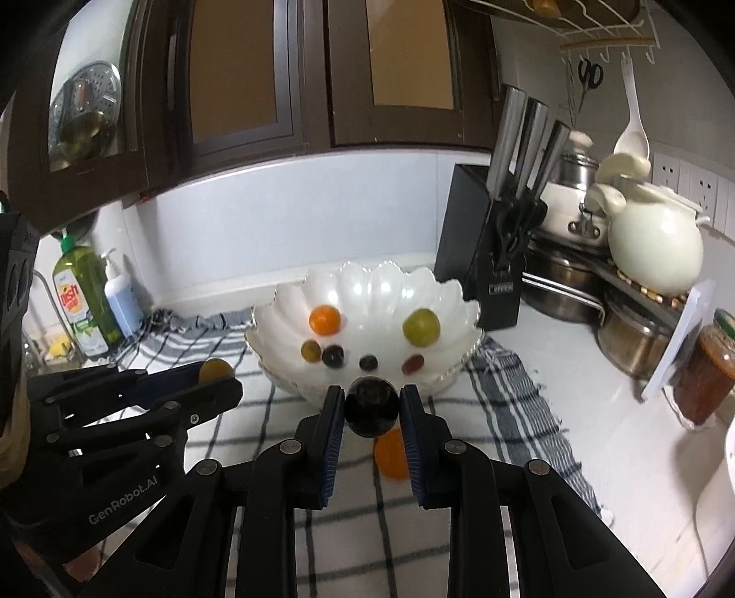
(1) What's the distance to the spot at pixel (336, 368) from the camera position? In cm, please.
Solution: about 33.7 cm
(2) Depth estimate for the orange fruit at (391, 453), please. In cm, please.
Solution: about 21.4 cm
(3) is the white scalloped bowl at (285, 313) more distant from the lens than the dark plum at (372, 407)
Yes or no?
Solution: yes
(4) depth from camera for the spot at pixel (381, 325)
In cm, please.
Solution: about 41.1 cm
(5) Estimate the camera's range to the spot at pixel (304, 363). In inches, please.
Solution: about 13.6 in
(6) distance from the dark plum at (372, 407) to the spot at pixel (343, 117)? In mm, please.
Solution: about 501 mm
